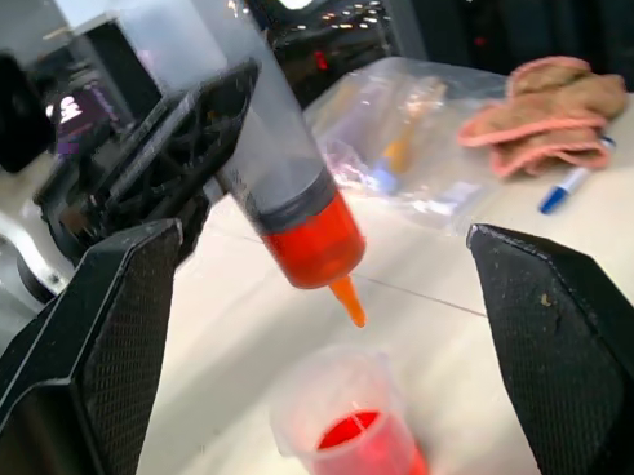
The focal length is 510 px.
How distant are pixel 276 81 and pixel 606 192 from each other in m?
0.440

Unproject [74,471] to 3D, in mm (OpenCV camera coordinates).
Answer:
(-30, 29, 62)

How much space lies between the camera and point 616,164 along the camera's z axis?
0.528 m

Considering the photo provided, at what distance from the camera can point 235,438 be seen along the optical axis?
417mm

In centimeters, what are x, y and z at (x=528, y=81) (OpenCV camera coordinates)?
(24.5, -18.2, 60.1)

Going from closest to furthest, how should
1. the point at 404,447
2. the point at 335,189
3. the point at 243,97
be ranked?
the point at 243,97 < the point at 335,189 < the point at 404,447

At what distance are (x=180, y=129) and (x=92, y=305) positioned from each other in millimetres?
99

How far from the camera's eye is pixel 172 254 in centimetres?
9.2

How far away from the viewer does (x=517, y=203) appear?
536mm

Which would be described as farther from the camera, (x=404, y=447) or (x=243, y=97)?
(x=404, y=447)

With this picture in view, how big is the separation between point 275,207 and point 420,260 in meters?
0.361

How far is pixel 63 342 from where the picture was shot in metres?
0.060

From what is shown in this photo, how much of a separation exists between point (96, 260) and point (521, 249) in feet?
0.220

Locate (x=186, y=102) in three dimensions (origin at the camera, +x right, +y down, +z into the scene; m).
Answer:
(-0.040, -0.042, 0.153)

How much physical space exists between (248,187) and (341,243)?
4.4 centimetres

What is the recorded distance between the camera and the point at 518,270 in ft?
0.283

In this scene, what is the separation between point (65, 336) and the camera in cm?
6.0

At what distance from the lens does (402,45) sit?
1114 mm

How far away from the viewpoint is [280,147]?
168mm

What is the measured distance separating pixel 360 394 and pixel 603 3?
0.999 m

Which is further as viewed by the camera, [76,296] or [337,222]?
[337,222]

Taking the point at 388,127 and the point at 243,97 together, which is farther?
the point at 388,127

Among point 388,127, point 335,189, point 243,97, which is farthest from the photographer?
point 388,127
